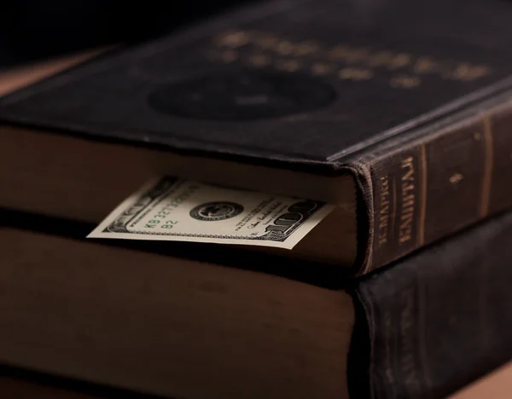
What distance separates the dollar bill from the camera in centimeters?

The image puts the dollar bill at a depth of 47.9 cm.

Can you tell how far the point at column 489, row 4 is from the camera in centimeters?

The point at column 489, row 4 has a depth from the camera of 65.5 cm.

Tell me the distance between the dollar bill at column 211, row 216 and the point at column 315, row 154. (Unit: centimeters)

The segment joining the dollar bill at column 211, row 216 and the point at column 315, row 154 has a length of 3.7 cm.

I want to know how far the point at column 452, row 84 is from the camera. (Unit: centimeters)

Seen from the camera, the point at column 452, row 84 lies at a depth of 53.9 cm.

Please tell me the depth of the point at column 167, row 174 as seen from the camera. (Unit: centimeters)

From the viewpoint of this photo, the point at column 167, row 174 is 50.1 cm away.

